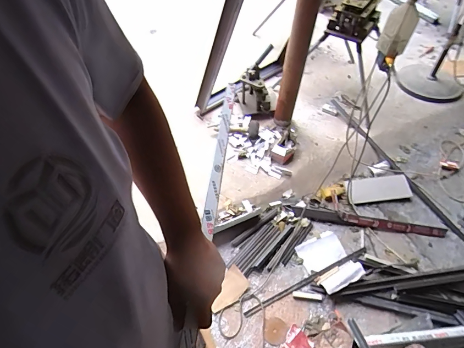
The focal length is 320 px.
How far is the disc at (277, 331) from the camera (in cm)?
131.5
